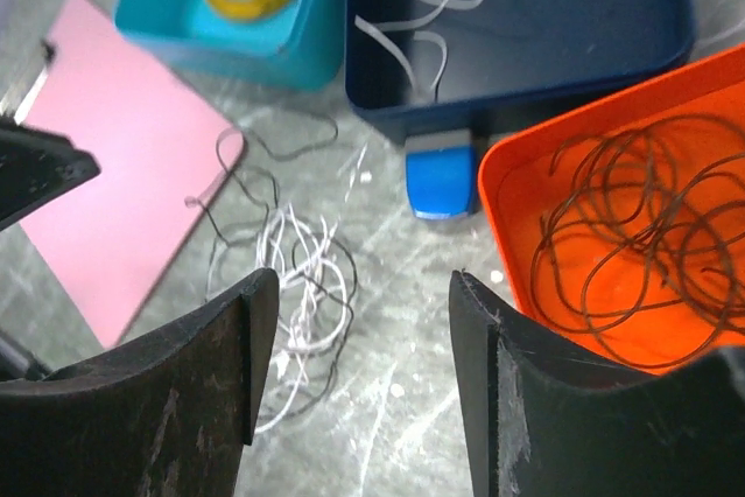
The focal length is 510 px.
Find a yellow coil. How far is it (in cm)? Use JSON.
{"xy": [251, 7], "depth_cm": 40.3}
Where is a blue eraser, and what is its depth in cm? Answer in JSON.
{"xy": [440, 165], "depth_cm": 30.7}
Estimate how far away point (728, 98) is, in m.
0.27
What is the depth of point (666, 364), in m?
0.26
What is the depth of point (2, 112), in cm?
53.8
